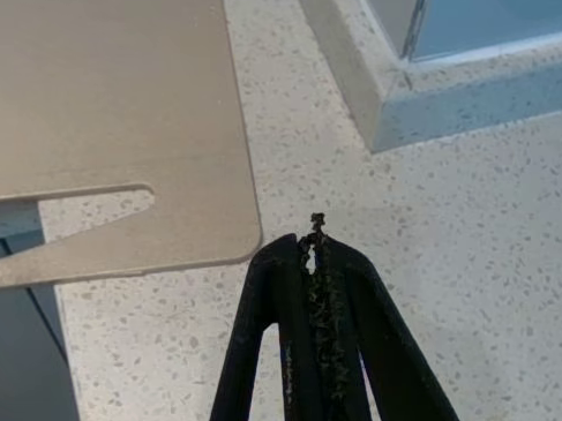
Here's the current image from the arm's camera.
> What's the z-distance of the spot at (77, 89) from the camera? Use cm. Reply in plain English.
The spot at (77, 89) has a depth from the camera of 41.0 centimetres.
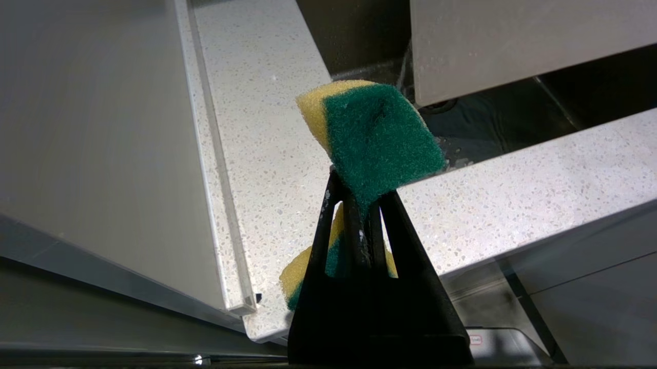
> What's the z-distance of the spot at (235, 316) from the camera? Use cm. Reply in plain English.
The spot at (235, 316) has a depth from the camera of 24.0 centimetres.
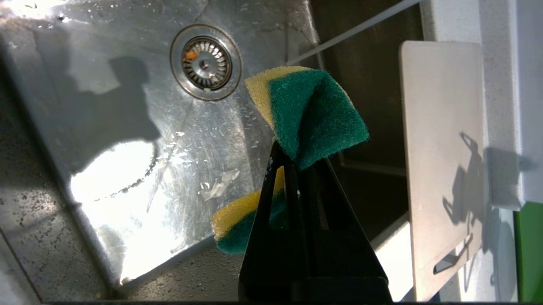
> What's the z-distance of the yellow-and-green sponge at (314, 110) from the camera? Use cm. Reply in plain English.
The yellow-and-green sponge at (314, 110) has a depth from the camera of 11.2 centimetres.
